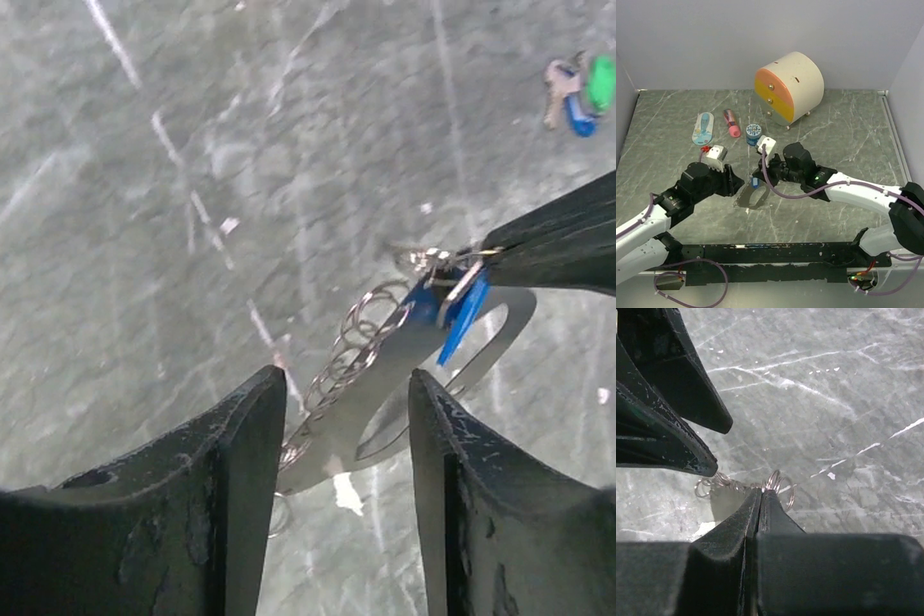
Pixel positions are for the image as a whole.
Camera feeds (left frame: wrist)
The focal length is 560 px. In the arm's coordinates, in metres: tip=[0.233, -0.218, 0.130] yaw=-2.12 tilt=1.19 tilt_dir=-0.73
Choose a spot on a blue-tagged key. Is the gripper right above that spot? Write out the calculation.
Blue-tagged key: at (461, 312)
Going straight down, the gripper lands at: (247, 409)
Gap right in the image: about 0.035 m
Gap up in the image: about 0.021 m
Image right, in the arm's axes = (cos(yaw), sin(yaw)) = (cos(-2.12), sin(-2.12)) = (-0.522, -0.853)
Image up, in the arm's axes = (-sin(yaw), cos(yaw)) = (0.853, -0.522)
Move = gap right * image right + gap up * image up = 0.035 * (-0.522, -0.853) + 0.021 * (0.853, -0.522) = (0.000, -0.041) m
Target = tip + move = (0.233, -0.218) + (0.000, -0.041) = (0.233, -0.259) m
Length of the move = sqrt(0.000^2 + (-0.041)^2) = 0.041 m
Lined up (within 0.02 m)? 0.041 >= 0.02, so no
